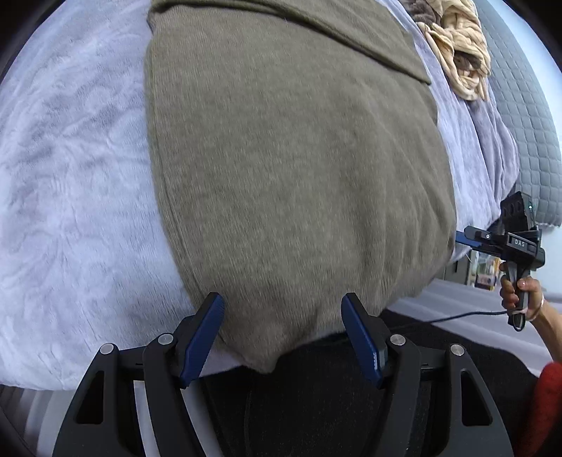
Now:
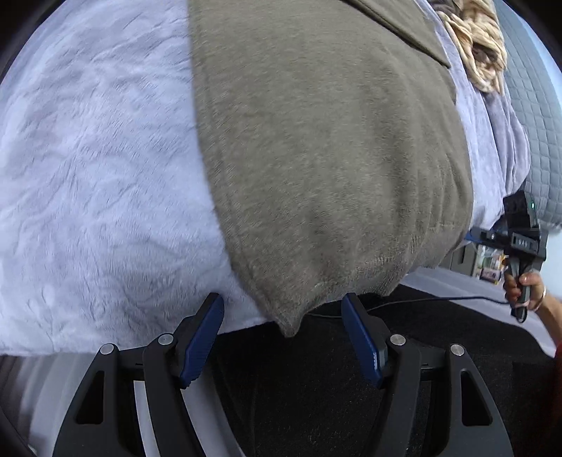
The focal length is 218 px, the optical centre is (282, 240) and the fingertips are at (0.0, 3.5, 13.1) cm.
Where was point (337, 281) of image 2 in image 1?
[301, 334]
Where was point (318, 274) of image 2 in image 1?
[282, 329]
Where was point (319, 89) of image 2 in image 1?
[279, 147]
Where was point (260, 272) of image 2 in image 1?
[228, 336]
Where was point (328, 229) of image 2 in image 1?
[286, 296]
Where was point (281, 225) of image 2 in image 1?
[240, 299]
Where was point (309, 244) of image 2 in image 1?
[270, 308]
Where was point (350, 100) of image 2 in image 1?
[313, 152]
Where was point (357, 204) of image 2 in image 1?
[316, 268]
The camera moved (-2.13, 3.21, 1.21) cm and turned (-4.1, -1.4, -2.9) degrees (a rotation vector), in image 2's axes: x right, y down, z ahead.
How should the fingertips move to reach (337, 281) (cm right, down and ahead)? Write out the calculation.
Same point in image 1: (301, 334)
Lens distortion: too large to triangulate
Depth by eye: about 14.0 cm
Right of the camera: about 3.7 cm
Down from the camera: about 2.7 cm
From the fingertips = (right, down, depth) - fingertips = (3.7, 2.7, 14.0) - (0.0, 3.5, 13.1) = (3.7, -0.8, 0.9) cm
If I closed now, would that point be between the fingertips? maybe
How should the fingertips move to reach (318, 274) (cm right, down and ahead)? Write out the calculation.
Same point in image 1: (282, 329)
Lens distortion: too large to triangulate
Depth by eye: about 13.5 cm
Right of the camera = (x - centre x) * depth / focal length = (318 - 282) * 13.5 / 218 = 2.2 cm
Down from the camera = (y - centre y) * depth / focal length = (274 - 240) * 13.5 / 218 = 2.1 cm
From the fingertips = (right, down, depth) - fingertips = (2.2, 2.1, 13.5) - (0.0, 3.5, 13.1) = (2.2, -1.4, 0.4) cm
If I closed now, would that point be between the fingertips? maybe
